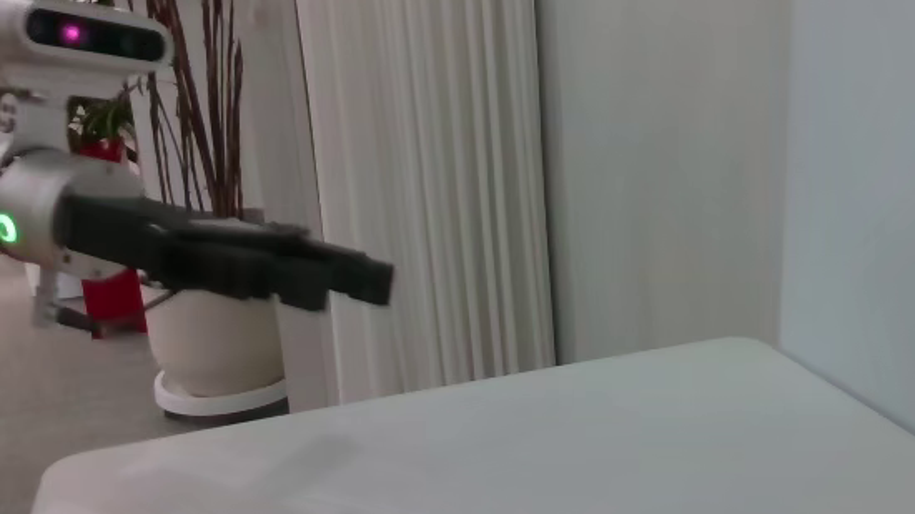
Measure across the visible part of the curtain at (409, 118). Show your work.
True span ≈ 39.6 cm
Endpoints: (313, 129), (538, 105)
Span in the image = √((538 - 313)² + (129 - 105)²) = 226 px
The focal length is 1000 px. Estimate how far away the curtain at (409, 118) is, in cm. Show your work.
Distance from the camera = focal length · true span / span in the image = 1000 · 39.6 / 226 = 175.2 cm
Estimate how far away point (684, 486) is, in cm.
66.0
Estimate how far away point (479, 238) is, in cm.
184.0
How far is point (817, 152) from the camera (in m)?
0.810
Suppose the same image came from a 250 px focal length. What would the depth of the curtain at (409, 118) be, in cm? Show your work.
Distance from the camera = focal length · true span / span in the image = 250 · 39.6 / 226 = 43.8 cm
